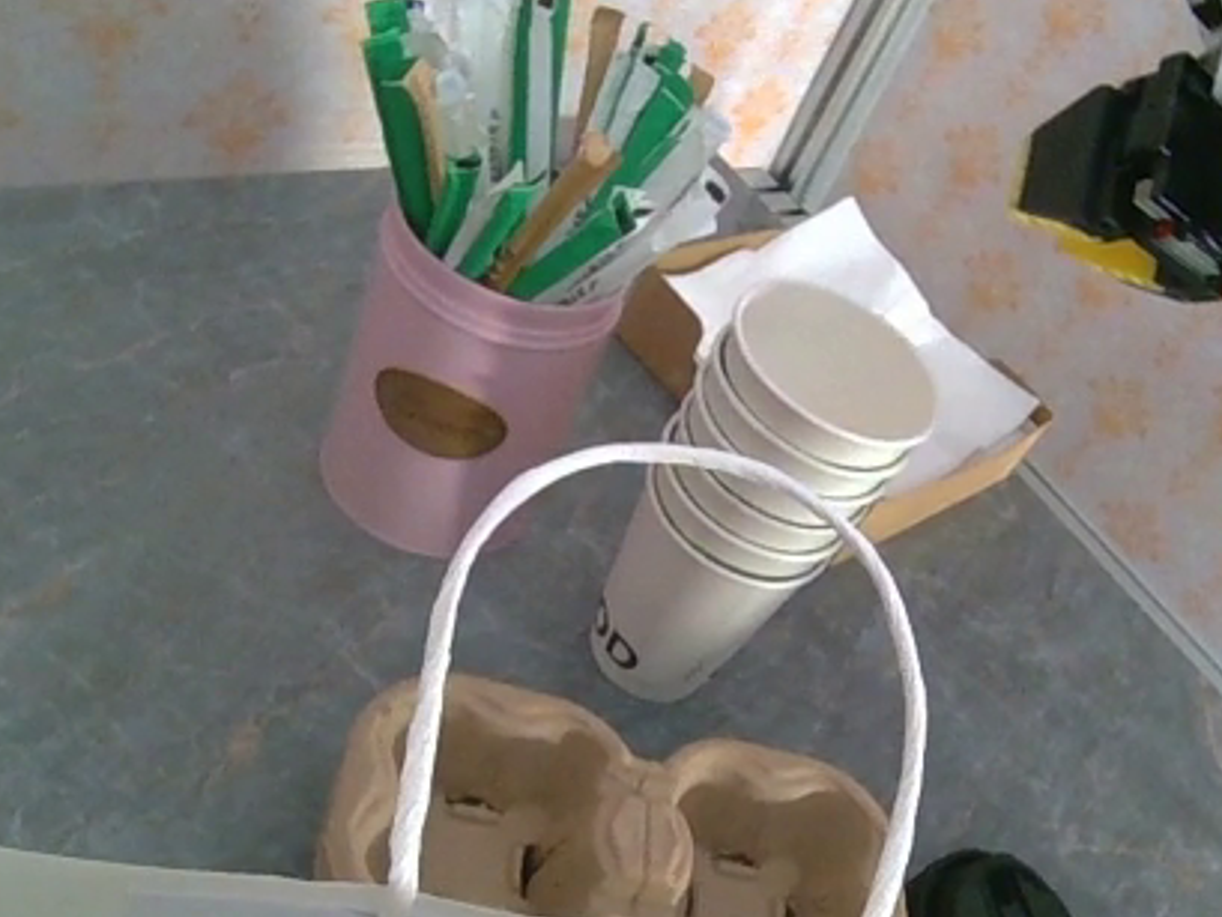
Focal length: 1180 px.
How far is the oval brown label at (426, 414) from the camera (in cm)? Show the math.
True size ≈ 5.6 cm
Endpoints: (374, 388), (494, 448)
Apparent size = √((494 − 374)² + (448 − 388)²) = 134 px
Distance = focal length × true size / apparent size = 1180 × 5.6 / 134 = 49.3 cm
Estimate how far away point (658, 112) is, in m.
0.474
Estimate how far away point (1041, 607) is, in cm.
73.6
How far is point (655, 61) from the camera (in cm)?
48.5
